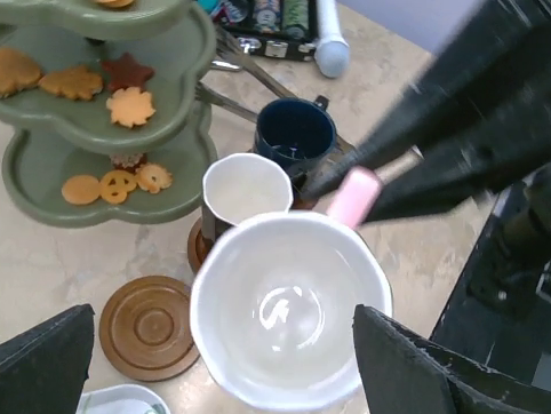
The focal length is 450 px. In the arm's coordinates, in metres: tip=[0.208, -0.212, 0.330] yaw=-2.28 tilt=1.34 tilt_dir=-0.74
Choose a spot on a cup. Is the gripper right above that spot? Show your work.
Cup: at (245, 184)
Spot straight below the gripper: (214, 347)
Offset right in the picture ≈ 0.033 m
Offset up in the picture ≈ 0.202 m
Picture right, in the arm's axes = (cos(yaw), sin(yaw)) = (cos(-2.28), sin(-2.28)) = (-0.651, -0.759)
Picture up, in the arm's axes = (-sin(yaw), cos(yaw)) = (0.759, -0.651)
Move = offset right × picture right + offset up × picture up = 0.033 × (-0.651, -0.759) + 0.202 × (0.759, -0.651) = (0.132, -0.157) m
New position = tip + move = (0.208, -0.212) + (0.132, -0.157) = (0.340, -0.369) m
Length of the move = √(0.132² + (-0.157)²) = 0.205 m
Lined up (within 0.02 m)? 0.205 ≥ 0.02, so no
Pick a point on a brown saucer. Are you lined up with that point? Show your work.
Brown saucer: at (145, 341)
Spot straight below the gripper: (214, 347)
Offset right in the picture ≈ -0.057 m
Offset up in the picture ≈ 0.075 m
Picture right, in the arm's axes = (cos(yaw), sin(yaw)) = (cos(-2.28), sin(-2.28)) = (-0.651, -0.759)
Picture up, in the arm's axes = (-sin(yaw), cos(yaw)) = (0.759, -0.651)
Move = offset right × picture right + offset up × picture up = -0.057 × (-0.651, -0.759) + 0.075 × (0.759, -0.651) = (0.094, -0.006) m
New position = tip + move = (0.208, -0.212) + (0.094, -0.006) = (0.302, -0.218) m
Length of the move = √(0.094² + (-0.006)²) = 0.094 m
Lined up (within 0.02 m)? 0.094 ≥ 0.02, so no
